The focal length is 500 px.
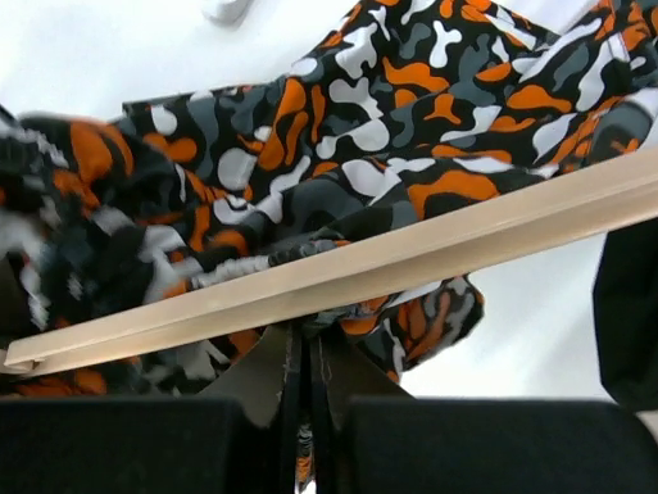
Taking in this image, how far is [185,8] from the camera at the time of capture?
460 mm

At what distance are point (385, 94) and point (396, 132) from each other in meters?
0.039

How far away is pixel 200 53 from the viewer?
45.4cm

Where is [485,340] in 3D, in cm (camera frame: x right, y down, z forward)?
(12.6, 7.6, 40.9)

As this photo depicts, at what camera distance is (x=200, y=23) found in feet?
1.500

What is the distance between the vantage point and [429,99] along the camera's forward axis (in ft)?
1.380

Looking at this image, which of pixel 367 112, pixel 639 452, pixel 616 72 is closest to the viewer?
pixel 639 452

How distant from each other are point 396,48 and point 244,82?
13.7cm

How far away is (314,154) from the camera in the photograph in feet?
1.357

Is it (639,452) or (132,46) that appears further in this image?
(132,46)

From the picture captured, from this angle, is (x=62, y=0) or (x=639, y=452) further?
(x=62, y=0)

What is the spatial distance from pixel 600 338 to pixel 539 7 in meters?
0.283

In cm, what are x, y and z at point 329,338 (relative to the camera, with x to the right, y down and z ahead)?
(0.0, 2.0, 11.1)

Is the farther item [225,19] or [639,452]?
[225,19]

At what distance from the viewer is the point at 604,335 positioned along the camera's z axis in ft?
1.292

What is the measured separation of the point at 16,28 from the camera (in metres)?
0.470

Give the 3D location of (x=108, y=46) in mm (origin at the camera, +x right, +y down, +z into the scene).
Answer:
(-207, -188, 462)

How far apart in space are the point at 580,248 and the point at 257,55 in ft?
1.056

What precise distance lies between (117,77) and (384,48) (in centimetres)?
24.6

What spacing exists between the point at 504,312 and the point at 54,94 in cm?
44.9

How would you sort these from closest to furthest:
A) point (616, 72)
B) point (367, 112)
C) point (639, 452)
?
1. point (639, 452)
2. point (616, 72)
3. point (367, 112)

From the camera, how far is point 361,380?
0.087 metres

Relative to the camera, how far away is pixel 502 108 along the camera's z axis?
406 millimetres
